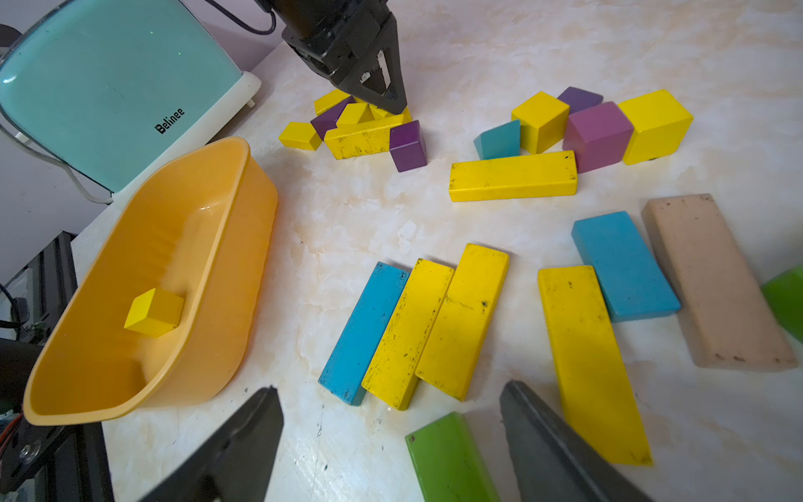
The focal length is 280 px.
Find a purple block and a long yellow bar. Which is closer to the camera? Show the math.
Purple block: pixel (598, 128), depth ≈ 19.3 cm
Long yellow bar: pixel (600, 412), depth ≈ 13.4 cm
Compare the depths: 13.4 < 19.3
Closer: long yellow bar
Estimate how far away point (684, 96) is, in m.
0.216
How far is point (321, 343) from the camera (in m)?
0.220
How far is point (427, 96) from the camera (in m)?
0.327
